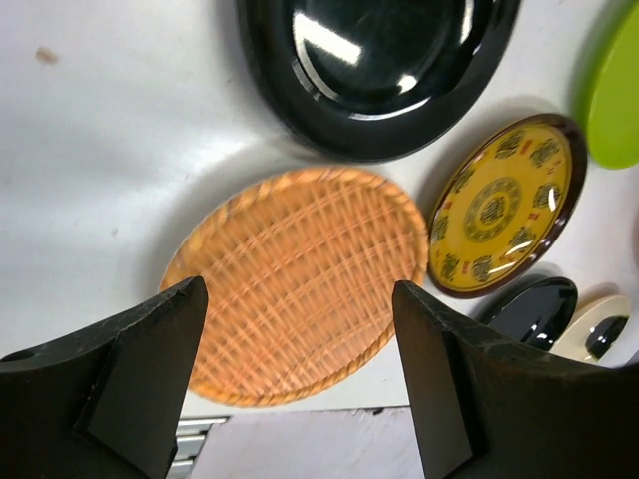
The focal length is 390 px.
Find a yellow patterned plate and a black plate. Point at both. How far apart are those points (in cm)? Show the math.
Yellow patterned plate: pixel (506, 204), depth ≈ 30.2 cm
Black plate: pixel (366, 79), depth ≈ 19.9 cm
Gap in the image plane ≈ 13.4 cm
Depth gap = 30.2 − 19.9 = 10.3 cm
Straight-line distance = √(gap in the image plane² + depth gap²) = √(13.4² + 10.3²) = 16.9 cm
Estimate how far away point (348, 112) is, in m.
0.200
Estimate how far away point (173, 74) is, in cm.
16.9
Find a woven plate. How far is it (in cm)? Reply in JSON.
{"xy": [301, 258], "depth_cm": 23.9}
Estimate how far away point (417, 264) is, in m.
0.269
